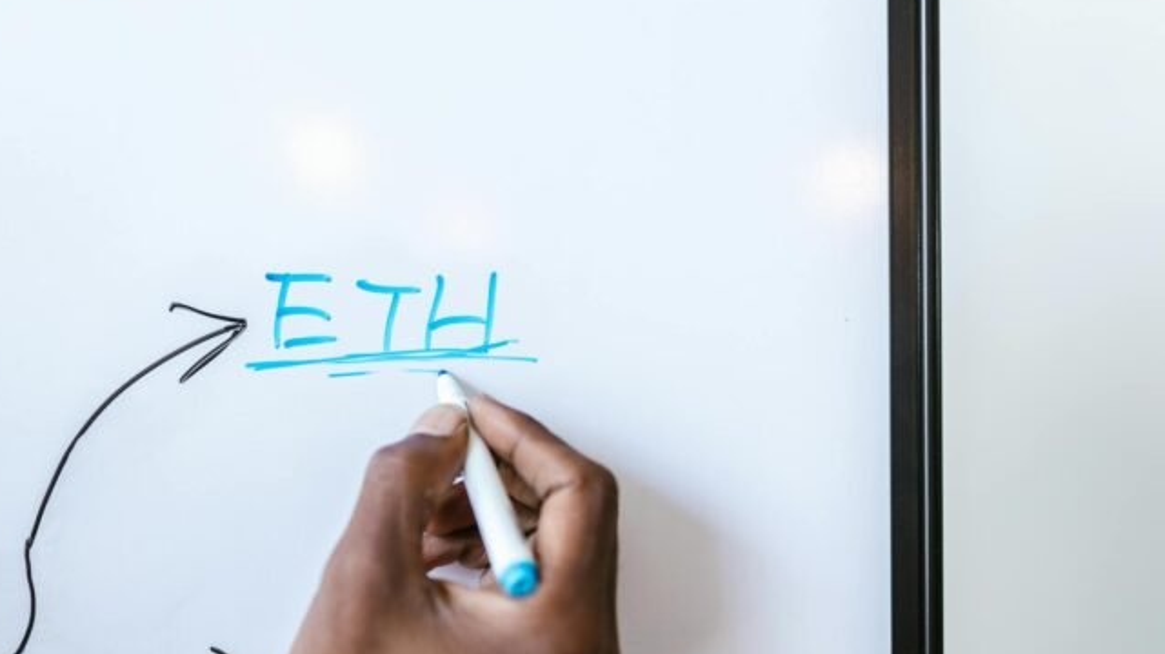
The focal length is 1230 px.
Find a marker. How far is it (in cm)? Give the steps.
Pixel: (493, 505)
Endpoints: (444, 371), (524, 596)
Size in pixels = sqrt((524 - 444)**2 + (596 - 371)**2) = 239 px
Physical size ~ 11.0 cm
Depth = focal length * physical size / size in pixels = 1230 * 11.0 / 239 = 56.6 cm
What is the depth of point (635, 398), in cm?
65.0
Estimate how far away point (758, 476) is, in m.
0.650
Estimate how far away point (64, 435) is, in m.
0.661
